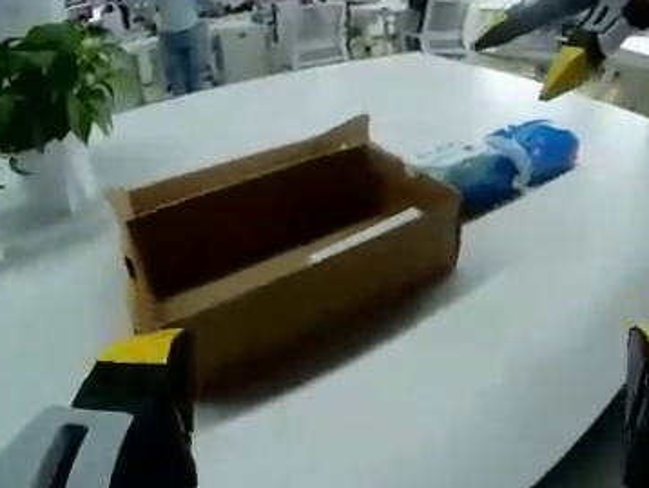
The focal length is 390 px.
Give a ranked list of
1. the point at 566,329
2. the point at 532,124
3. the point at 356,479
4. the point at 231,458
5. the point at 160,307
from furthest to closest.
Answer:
the point at 532,124
the point at 160,307
the point at 566,329
the point at 231,458
the point at 356,479

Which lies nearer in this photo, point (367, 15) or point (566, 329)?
point (566, 329)

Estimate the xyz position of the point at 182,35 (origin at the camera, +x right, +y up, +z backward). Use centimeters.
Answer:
(-112.7, 144.1, -240.2)

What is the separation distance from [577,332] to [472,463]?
156mm

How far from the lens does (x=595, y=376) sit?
0.245 meters

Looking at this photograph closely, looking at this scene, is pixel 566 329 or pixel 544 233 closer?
pixel 566 329

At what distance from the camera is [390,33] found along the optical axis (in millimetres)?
3934

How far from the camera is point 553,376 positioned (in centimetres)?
25.8

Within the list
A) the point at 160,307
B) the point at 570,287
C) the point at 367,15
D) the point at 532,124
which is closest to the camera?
the point at 570,287

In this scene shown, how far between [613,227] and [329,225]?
1.168ft

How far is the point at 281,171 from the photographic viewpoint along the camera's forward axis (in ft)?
1.315

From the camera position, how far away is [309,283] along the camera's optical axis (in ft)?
0.935

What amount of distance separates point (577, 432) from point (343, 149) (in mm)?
364

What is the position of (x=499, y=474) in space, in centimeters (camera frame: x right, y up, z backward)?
(10.6, -16.5, -21.0)

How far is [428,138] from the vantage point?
0.638 m

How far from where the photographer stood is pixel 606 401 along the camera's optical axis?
0.734ft

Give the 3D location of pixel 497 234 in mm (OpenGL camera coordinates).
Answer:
(197, 6, -410)

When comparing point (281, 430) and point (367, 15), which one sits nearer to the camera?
point (281, 430)

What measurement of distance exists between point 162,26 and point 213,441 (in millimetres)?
2927

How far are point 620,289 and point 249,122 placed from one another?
28.98 inches

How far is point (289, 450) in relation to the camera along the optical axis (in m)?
0.253

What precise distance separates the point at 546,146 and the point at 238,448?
1.749 ft

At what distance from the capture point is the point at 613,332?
27.0cm
